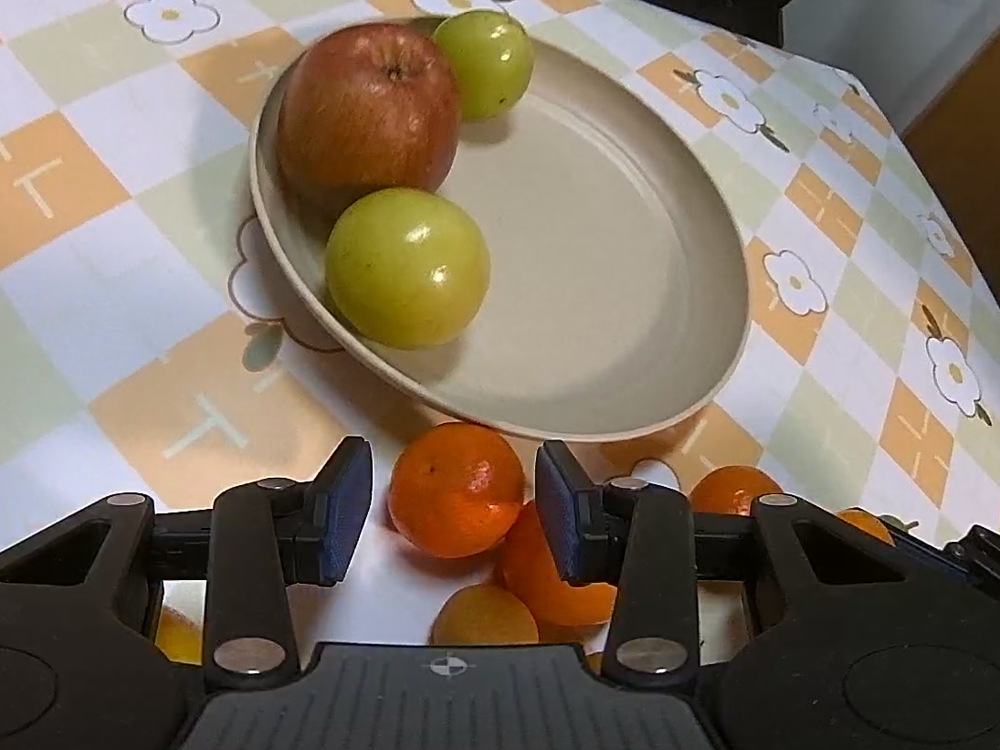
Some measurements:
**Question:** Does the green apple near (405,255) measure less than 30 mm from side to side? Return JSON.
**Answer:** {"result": false}

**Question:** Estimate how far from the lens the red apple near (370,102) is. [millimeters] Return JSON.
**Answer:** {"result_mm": 194}

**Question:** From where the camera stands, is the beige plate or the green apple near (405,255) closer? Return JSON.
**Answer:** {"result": "green apple"}

